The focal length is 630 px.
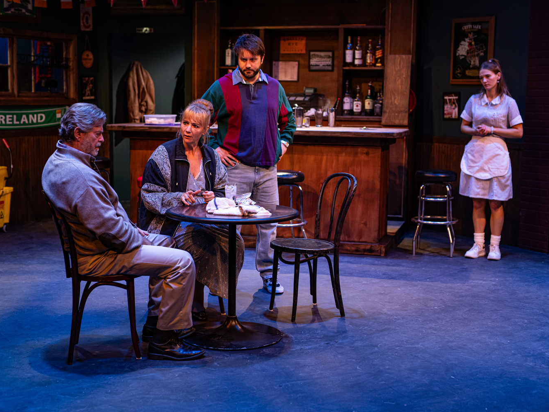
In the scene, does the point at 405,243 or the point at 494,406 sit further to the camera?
the point at 405,243

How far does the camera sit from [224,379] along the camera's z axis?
2971 mm

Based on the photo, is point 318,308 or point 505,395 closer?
point 505,395

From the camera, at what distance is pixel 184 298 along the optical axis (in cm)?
313

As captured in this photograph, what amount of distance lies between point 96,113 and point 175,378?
1309mm

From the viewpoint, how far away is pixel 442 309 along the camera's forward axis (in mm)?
4125

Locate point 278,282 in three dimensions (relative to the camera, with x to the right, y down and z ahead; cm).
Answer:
(3, 57, 468)

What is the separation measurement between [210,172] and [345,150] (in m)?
2.13

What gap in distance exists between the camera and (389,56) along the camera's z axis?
666cm

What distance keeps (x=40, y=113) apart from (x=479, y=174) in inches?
190

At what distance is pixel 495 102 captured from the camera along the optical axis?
545cm

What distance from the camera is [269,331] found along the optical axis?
11.9 feet

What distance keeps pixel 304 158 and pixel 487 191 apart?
1.63 m

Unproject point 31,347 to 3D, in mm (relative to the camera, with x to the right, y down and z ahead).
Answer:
(-1287, 753, 3349)

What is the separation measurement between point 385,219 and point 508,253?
1.17 meters

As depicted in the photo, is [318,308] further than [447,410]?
Yes

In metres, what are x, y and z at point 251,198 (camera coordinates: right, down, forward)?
(-0.16, -0.05, 4.37)

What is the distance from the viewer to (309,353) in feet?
10.9

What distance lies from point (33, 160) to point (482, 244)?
495 cm

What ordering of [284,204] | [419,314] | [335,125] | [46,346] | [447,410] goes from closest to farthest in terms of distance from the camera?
1. [447,410]
2. [46,346]
3. [419,314]
4. [284,204]
5. [335,125]

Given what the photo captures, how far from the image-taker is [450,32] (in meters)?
6.70

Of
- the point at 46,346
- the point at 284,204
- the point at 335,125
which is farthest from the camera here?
the point at 335,125

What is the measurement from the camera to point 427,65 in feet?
22.6
